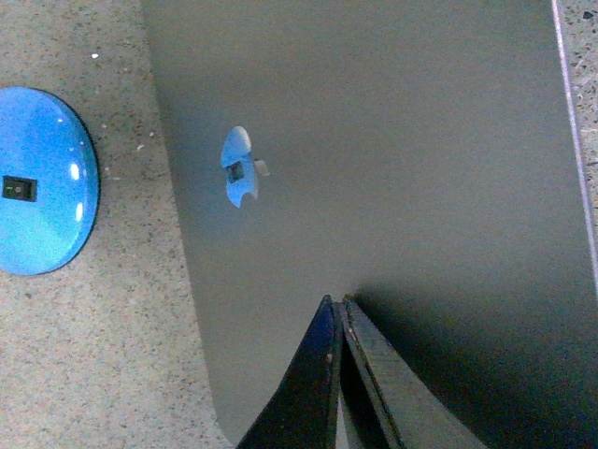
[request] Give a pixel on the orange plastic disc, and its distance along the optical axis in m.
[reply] I can't spot any orange plastic disc.
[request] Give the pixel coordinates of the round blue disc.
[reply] (42, 182)
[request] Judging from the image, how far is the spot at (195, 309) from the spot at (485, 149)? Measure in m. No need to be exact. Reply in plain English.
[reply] Approximately 0.21 metres.
